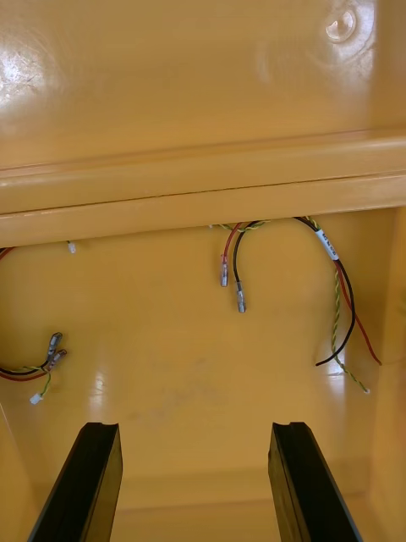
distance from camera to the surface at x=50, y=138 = 7.8 in
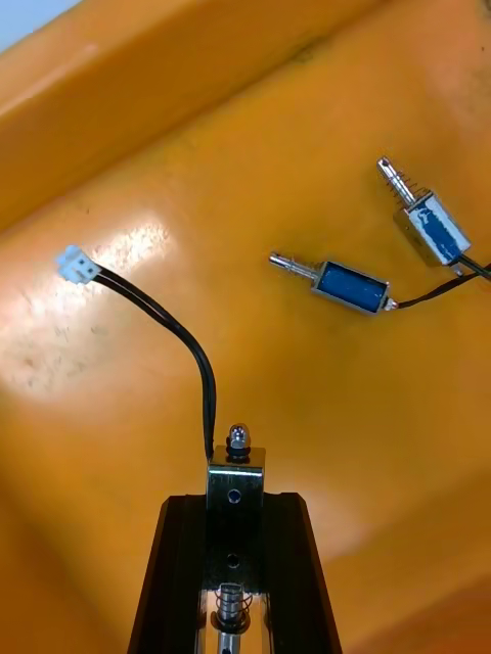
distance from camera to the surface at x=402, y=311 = 7.3 in
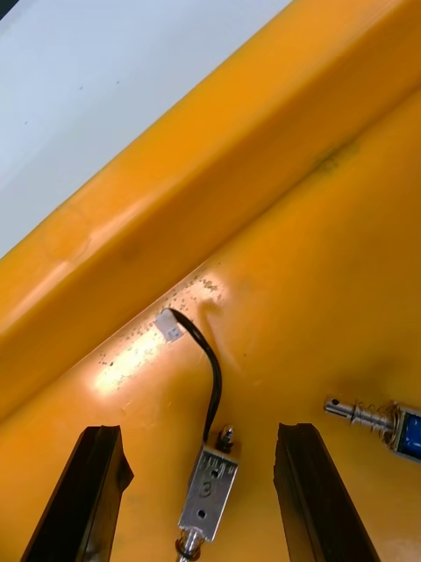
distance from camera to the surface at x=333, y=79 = 2.9 in
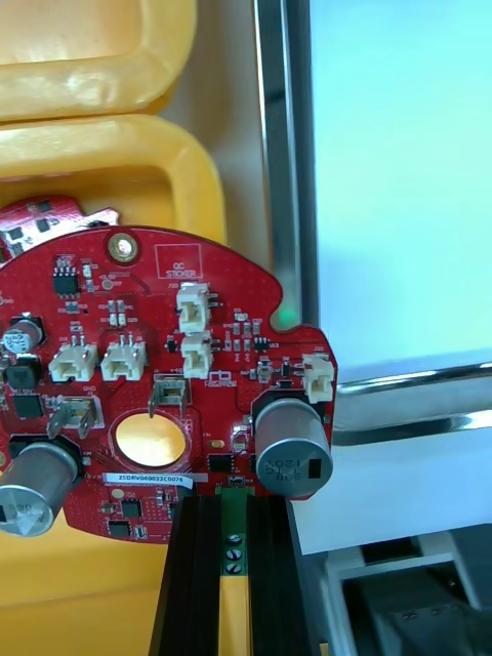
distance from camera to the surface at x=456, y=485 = 10.9 in
